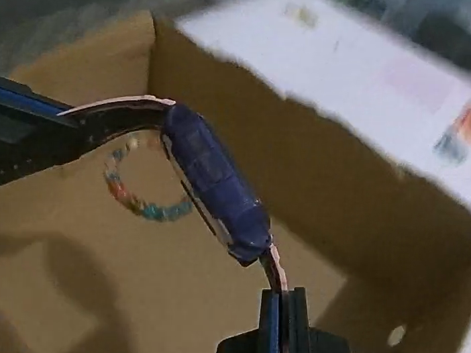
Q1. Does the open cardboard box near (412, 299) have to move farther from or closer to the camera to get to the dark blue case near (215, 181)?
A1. closer

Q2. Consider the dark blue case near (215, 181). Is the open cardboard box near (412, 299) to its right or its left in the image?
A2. right

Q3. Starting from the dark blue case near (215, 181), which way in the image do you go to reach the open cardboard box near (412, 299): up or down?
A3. down

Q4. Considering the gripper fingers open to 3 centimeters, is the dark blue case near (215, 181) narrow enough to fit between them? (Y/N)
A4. Y

